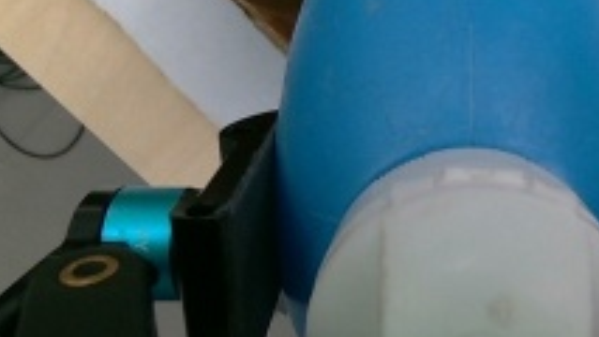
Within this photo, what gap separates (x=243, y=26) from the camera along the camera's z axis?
17.14 inches

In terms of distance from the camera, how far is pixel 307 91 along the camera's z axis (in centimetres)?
9.3

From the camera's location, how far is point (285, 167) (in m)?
0.10

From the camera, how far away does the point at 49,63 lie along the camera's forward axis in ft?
1.63

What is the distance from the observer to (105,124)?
0.50m

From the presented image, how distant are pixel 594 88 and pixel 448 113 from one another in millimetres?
24

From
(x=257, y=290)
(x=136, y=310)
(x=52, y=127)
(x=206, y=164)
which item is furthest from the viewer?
(x=52, y=127)

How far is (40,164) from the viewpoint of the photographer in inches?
51.11

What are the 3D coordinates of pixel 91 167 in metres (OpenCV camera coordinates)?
(-0.399, -0.005, 1.274)

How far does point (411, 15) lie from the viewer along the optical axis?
0.09 m

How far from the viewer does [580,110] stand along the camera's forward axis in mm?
82

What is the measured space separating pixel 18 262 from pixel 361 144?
143.5cm

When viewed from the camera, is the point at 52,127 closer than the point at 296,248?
No

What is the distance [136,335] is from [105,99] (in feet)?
1.49

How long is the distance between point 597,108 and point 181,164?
1.410 ft

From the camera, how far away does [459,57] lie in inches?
3.22

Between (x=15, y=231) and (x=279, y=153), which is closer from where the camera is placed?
(x=279, y=153)

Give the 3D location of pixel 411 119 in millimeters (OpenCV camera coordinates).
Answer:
(15, -7, 82)

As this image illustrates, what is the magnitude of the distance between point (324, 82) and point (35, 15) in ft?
1.49

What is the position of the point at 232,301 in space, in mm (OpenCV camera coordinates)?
(-8, 17, 82)

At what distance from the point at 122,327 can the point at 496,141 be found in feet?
0.16

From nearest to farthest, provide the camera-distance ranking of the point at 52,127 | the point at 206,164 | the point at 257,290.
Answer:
1. the point at 257,290
2. the point at 206,164
3. the point at 52,127

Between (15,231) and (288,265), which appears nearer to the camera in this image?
(288,265)
